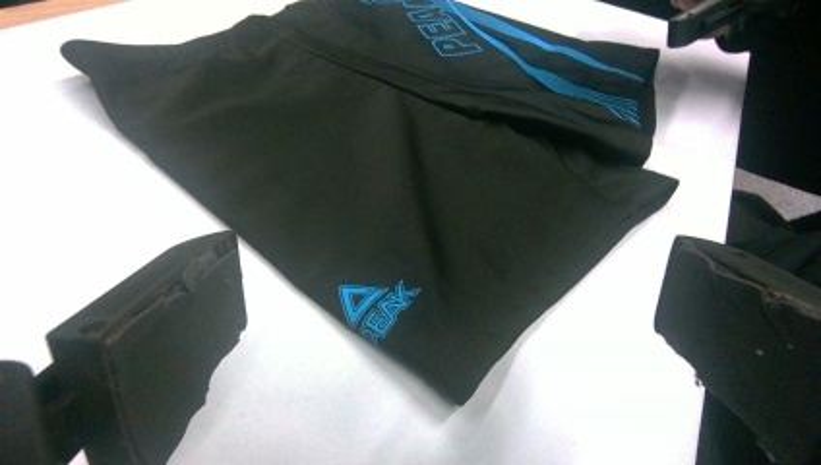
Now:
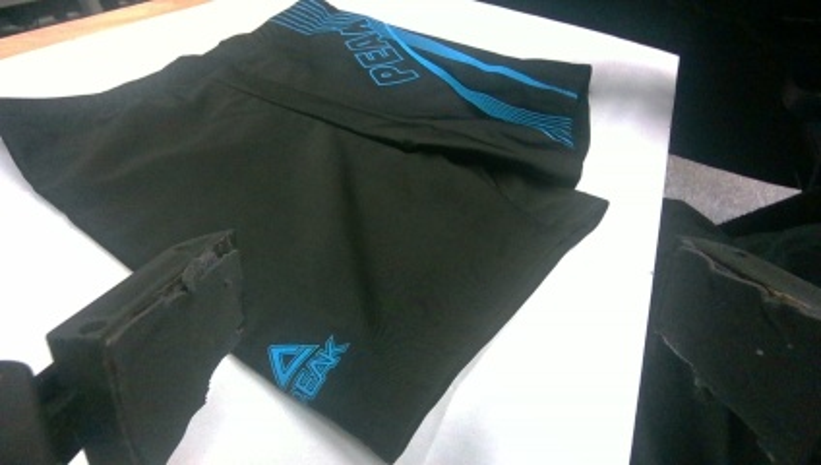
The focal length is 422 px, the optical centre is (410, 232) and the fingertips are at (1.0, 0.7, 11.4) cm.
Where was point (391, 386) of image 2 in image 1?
[461, 332]
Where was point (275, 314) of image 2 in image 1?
[344, 258]
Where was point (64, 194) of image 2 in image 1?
[143, 133]
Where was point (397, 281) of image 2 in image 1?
[464, 237]
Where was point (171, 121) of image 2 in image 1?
[241, 74]
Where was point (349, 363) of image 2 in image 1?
[420, 307]
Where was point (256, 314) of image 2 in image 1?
[325, 257]
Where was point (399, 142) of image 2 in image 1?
[466, 108]
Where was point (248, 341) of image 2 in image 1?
[319, 280]
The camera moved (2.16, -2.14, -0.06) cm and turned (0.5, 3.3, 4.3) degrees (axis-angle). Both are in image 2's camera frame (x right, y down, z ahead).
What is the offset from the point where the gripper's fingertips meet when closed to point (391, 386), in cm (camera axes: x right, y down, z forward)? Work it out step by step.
Same point in image 1: (461, 332)
Lens distortion: small
Without the rotation = (461, 332) rotated by (-0.5, -3.3, -4.3) degrees = (444, 332)
Parallax in y = 332 - 386 = -54 px
Pixels from centre = 332 - 232 = 100 px
Depth = (focal length * move down - pixels from centre * move ahead) / parallax = (422 * (-2.14) - 100 * (-0.06)) / (-54) = (-903.08 - (-6)) / (-54) = -897.08 / (-54) = 16.6 cm
Right of the camera = (x - centre x) * depth / focal length = (391 - 410) * 16.6 / 422 = -0.7 cm
Down from the camera = (y - centre y) * depth / focal length = (386 - 232) * 16.6 / 422 = 6.1 cm
Offset = (right, down, depth) - fingertips = (-0.7, 6.1, 16.6) - (1.0, 0.7, 11.4) = (-1.7, 5.4, 5.2) cm
Between the fingers? no
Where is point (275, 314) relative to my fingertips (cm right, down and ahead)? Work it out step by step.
Same point in image 1: (344, 258)
Lens distortion: small
Without the rotation = (344, 258) rotated by (-0.5, -3.3, -4.3) degrees = (321, 268)
Parallax in x = 321 - 275 = 46 px
Pixels from centre = 321 - 410 = -89 px
Depth = (focal length * move right - pixels from centre * move ahead) / parallax = (422 * 2.16 - (-89) * (-0.06)) / 46 = (911.52 - 5.34) / 46 = 906.18 / 46 = 19.7 cm
Right of the camera = (x - centre x) * depth / focal length = (275 - 410) * 19.7 / 422 = -6.3 cm
Down from the camera = (y - centre y) * depth / focal length = (314 - 232) * 19.7 / 422 = 3.8 cm
Offset = (right, down, depth) - fingertips = (-6.3, 3.8, 19.7) - (1.0, 0.7, 11.4) = (-7.3, 3.1, 8.3) cm
Between the fingers? no
